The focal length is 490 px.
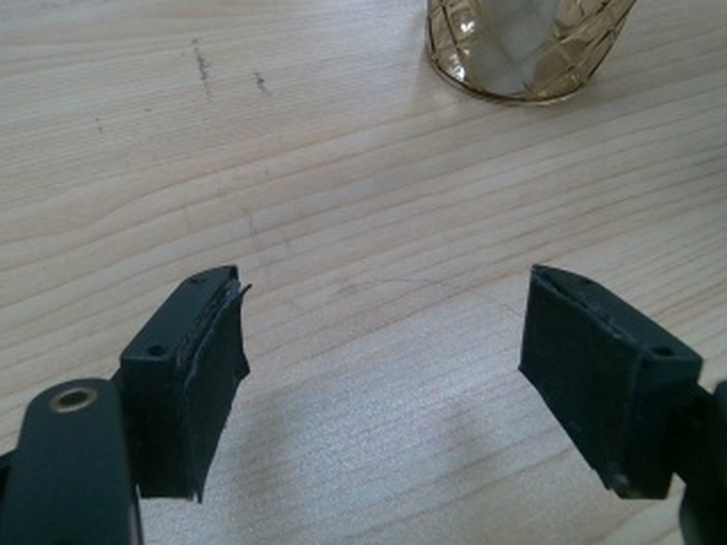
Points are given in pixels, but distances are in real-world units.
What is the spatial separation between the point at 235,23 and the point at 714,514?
9.11 inches

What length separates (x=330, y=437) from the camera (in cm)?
12.3

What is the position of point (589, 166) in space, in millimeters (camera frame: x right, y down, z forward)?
(79, -37, 177)

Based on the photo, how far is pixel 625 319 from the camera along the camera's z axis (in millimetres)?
79

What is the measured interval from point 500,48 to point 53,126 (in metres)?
0.17

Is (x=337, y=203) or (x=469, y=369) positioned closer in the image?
(x=469, y=369)

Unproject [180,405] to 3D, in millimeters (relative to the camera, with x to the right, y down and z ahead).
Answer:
(-25, 18, 67)

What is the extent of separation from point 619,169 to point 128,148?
0.573 ft

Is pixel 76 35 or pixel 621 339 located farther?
pixel 76 35

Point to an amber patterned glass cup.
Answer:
(523,44)

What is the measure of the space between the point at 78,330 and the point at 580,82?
0.19m

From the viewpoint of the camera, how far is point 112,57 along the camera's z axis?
201 mm

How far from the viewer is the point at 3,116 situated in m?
0.18

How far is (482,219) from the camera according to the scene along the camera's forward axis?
0.16 meters

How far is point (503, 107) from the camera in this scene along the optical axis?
19.2 centimetres

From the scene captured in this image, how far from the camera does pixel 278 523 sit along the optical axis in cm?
11.2

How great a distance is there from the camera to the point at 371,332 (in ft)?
0.46

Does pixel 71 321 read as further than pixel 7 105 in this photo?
No
